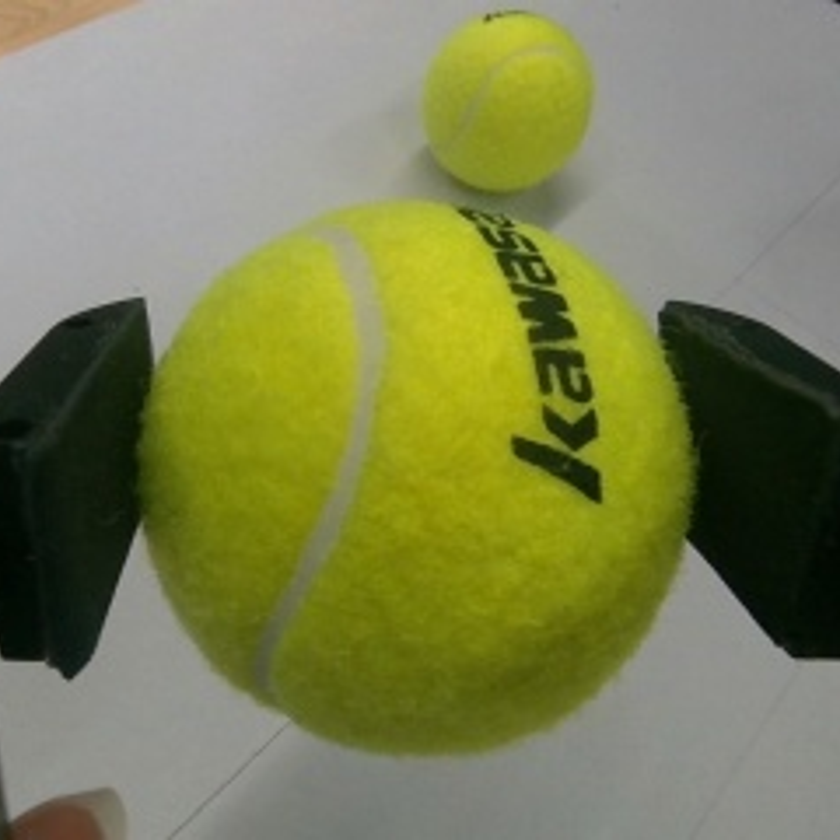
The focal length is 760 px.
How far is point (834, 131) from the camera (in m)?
0.370
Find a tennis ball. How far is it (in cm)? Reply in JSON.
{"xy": [418, 453], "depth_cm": 6.0}
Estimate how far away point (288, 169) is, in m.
0.315
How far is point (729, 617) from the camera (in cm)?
22.7
